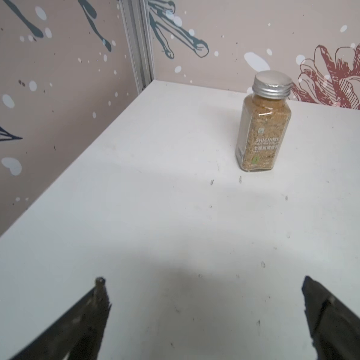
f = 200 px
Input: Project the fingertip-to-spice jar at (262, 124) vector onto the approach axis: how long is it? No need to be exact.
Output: ~0.17 meters.
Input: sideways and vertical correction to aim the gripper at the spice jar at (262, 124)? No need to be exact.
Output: Right by 0.07 meters and up by 0.03 meters.
